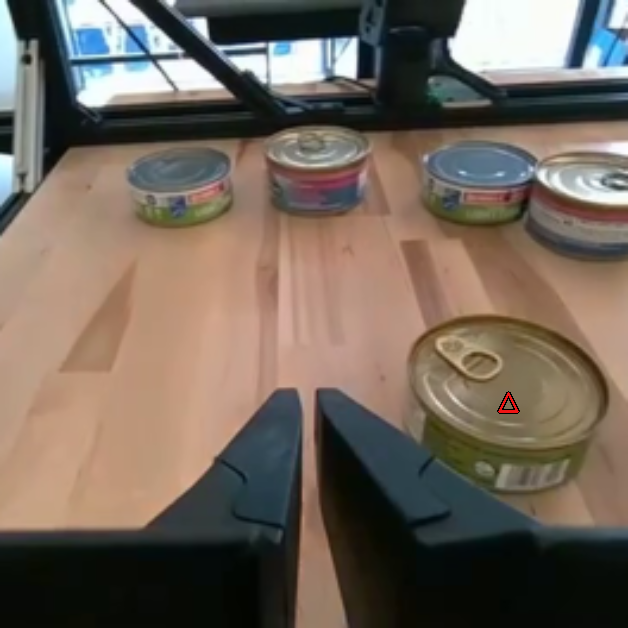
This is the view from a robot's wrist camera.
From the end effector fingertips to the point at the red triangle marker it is 164 millimeters.
